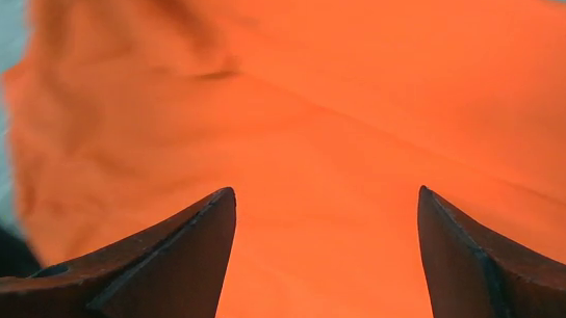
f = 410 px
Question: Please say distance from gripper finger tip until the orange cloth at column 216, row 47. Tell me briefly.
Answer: Straight-line range from the fingertips to the orange cloth at column 216, row 47: 19 cm.

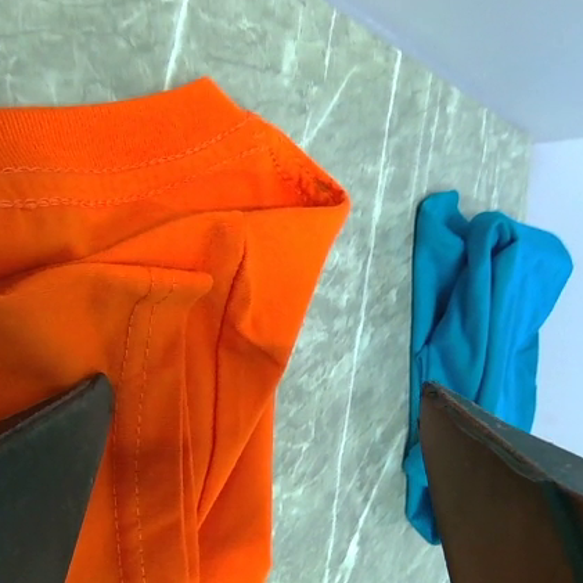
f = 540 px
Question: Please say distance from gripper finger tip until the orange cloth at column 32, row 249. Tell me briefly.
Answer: Straight-line range from the fingertips to the orange cloth at column 32, row 249: 7 cm.

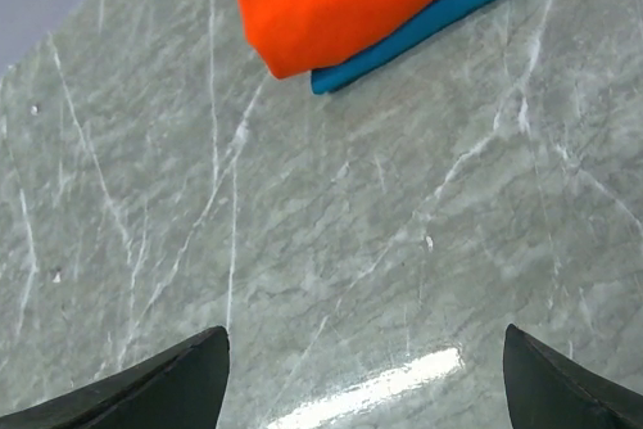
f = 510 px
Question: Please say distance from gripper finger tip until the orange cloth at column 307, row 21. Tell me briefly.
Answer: Straight-line range from the fingertips to the orange cloth at column 307, row 21: 24 cm.

